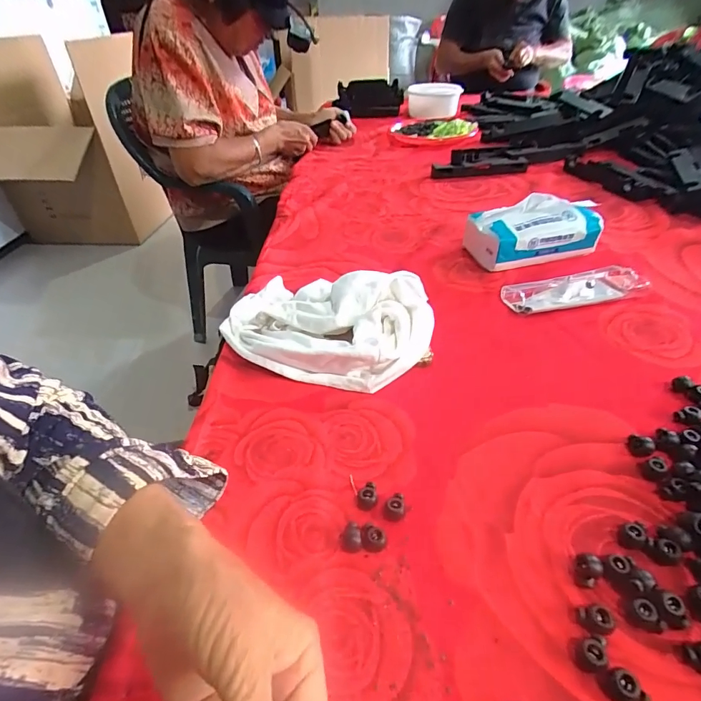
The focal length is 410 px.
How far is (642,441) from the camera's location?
1.068 ft

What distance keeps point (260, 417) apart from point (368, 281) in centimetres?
17.4

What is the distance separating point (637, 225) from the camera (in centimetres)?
63.5

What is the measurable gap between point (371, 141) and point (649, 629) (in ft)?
3.460

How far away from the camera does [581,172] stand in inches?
31.68

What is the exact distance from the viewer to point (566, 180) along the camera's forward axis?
2.623 feet

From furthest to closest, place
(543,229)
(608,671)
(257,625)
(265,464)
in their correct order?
1. (543,229)
2. (265,464)
3. (608,671)
4. (257,625)

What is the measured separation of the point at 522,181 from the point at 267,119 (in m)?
0.590

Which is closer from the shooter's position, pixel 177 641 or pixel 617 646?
pixel 177 641

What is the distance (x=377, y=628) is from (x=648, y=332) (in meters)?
0.398

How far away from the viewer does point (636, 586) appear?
0.246 metres

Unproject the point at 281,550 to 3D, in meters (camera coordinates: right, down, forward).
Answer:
(-0.047, 0.137, 0.283)

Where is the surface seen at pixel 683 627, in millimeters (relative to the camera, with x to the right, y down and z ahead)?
(190, 159, 236)

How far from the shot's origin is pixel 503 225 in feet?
1.783

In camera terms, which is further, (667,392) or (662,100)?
(662,100)

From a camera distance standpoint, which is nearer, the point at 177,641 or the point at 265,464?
the point at 177,641

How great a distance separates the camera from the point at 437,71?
1.657 metres

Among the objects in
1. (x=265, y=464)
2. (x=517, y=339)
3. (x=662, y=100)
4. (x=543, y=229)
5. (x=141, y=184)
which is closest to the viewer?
(x=265, y=464)

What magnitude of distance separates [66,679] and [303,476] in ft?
0.569

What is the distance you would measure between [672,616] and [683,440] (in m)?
0.142

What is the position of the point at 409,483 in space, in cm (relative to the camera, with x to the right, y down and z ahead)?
(4.6, 10.4, 32.3)

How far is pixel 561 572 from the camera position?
0.267 meters

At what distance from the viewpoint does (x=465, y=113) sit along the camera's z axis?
1.203 metres
